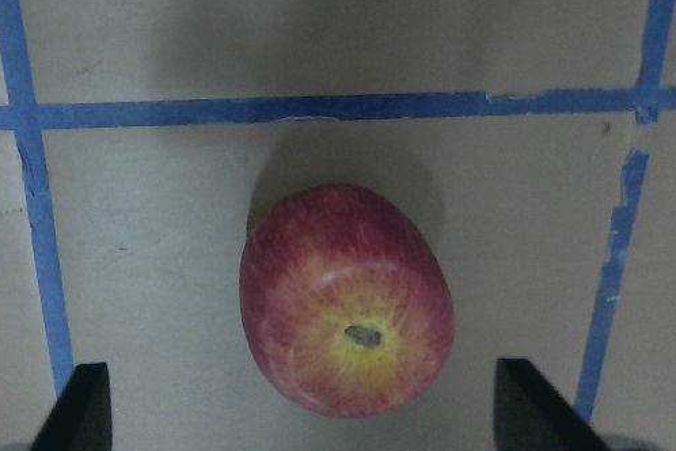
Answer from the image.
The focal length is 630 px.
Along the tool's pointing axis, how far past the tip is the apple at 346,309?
4.0 cm
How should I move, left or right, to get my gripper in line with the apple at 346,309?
right
